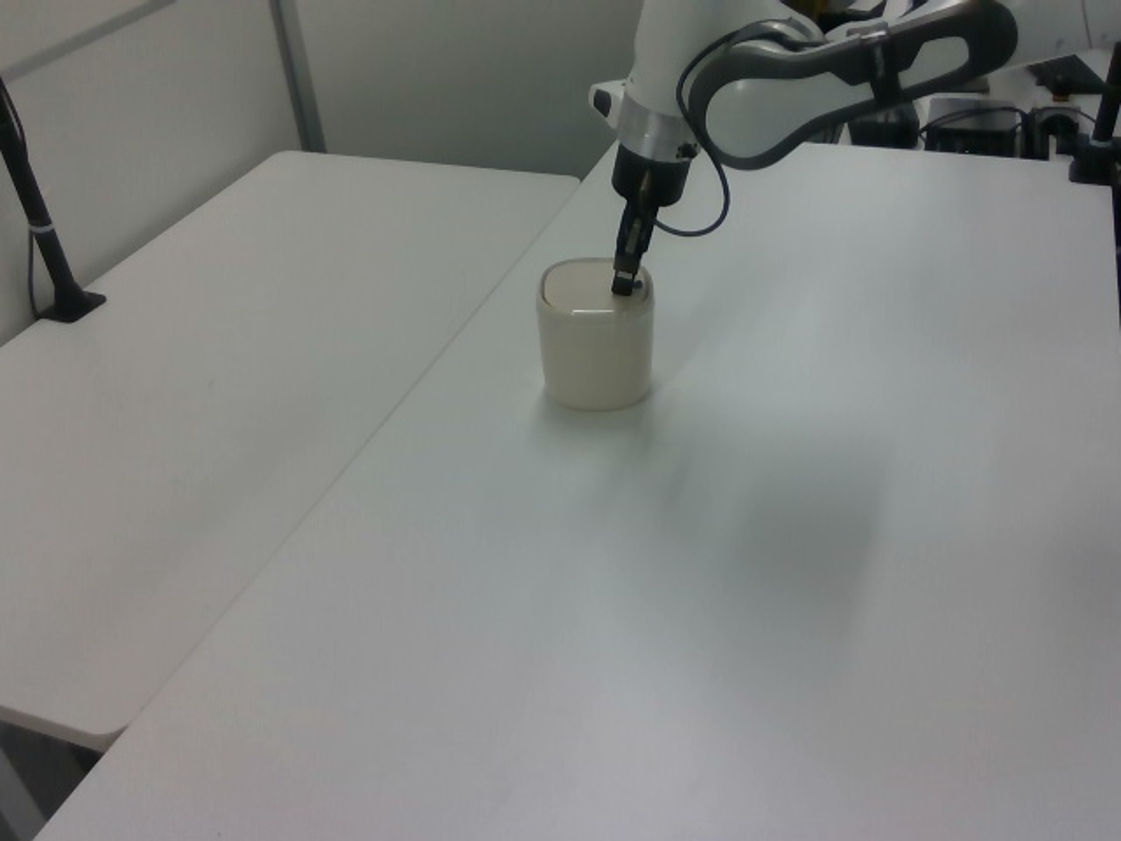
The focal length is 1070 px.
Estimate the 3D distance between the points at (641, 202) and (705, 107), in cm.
18.1
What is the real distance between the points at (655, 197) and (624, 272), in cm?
11.4
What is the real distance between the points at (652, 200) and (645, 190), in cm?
1.4
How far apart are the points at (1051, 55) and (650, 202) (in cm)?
37.7
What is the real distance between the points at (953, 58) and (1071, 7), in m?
0.09
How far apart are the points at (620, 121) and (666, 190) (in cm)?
8.0
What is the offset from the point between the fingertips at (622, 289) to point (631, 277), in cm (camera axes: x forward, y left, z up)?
-2.1, -0.8, 1.1
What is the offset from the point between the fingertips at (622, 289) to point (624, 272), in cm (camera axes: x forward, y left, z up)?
-2.9, 0.0, 1.5
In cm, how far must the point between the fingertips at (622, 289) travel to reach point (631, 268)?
5.9
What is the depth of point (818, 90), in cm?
86.1
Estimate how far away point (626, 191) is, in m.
1.07
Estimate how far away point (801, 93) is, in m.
0.86
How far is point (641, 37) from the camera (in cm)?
97.3
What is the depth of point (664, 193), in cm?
106.1
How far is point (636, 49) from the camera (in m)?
0.99
